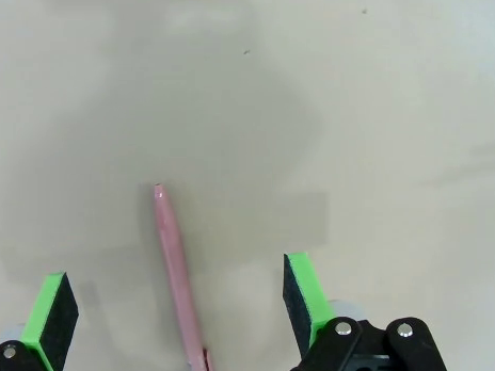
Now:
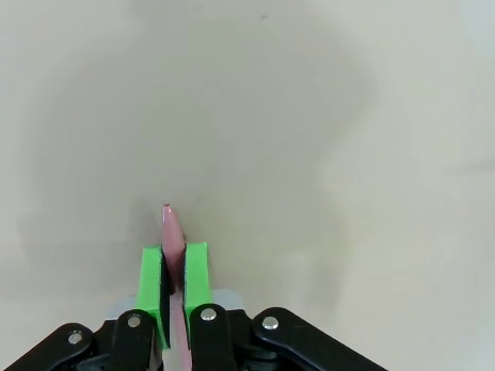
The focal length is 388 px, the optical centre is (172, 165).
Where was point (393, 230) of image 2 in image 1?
[371, 241]
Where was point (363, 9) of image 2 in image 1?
[336, 41]
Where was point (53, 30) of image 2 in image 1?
[62, 63]
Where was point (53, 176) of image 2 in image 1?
[58, 198]
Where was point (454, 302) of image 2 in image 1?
[435, 308]
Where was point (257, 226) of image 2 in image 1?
[247, 241]
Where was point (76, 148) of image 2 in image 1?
[80, 172]
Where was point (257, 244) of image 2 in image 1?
[247, 258]
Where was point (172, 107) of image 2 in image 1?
[169, 133]
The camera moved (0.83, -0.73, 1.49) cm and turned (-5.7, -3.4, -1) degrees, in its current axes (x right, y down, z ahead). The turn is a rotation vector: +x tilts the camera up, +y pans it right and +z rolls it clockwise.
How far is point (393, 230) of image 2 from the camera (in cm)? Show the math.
Match in image 1: (371, 241)
Lens distortion: too large to triangulate
Depth by eye ≈ 15.9 cm
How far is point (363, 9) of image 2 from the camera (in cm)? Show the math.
Match in image 1: (336, 41)
Lens distortion: too large to triangulate
Depth by eye ≈ 12.2 cm
